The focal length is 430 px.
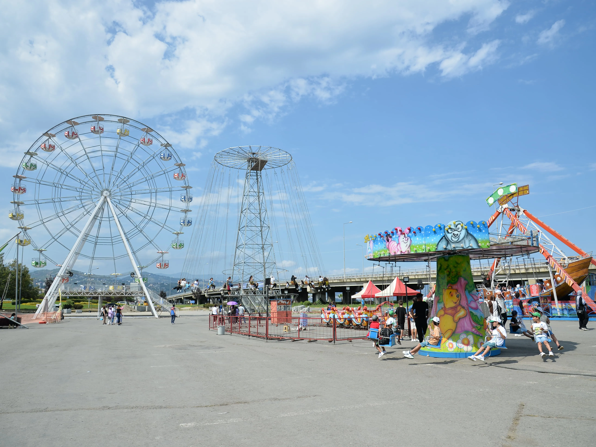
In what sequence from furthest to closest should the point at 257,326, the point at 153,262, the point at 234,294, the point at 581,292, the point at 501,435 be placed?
the point at 153,262
the point at 234,294
the point at 581,292
the point at 257,326
the point at 501,435

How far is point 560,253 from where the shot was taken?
33042 millimetres

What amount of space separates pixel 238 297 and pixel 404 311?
68.7ft

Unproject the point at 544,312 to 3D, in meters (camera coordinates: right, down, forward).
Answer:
(15.97, 5.78, 27.99)

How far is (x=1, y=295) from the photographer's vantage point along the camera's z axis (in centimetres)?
5358

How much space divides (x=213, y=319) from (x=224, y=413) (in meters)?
21.0

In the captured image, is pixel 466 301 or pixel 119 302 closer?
pixel 466 301

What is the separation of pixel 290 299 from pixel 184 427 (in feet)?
93.1

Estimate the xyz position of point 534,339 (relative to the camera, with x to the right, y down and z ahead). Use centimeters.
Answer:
(644, 317, 1176)

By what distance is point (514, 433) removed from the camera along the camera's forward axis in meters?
5.51

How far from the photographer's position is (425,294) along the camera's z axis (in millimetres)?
47234

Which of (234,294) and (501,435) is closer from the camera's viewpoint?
(501,435)

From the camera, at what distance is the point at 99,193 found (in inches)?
1665

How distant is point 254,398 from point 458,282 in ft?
25.8

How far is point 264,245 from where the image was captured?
37.9 meters

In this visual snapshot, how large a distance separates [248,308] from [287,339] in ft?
55.1

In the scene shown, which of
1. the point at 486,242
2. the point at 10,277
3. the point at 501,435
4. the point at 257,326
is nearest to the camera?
the point at 501,435

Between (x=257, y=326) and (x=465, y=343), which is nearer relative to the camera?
(x=465, y=343)

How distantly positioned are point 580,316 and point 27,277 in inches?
3134

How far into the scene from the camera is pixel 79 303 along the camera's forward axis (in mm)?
78350

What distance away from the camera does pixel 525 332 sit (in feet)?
46.7

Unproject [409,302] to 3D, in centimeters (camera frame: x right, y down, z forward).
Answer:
(1146, 815, 4453)

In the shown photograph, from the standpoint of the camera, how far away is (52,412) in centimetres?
678
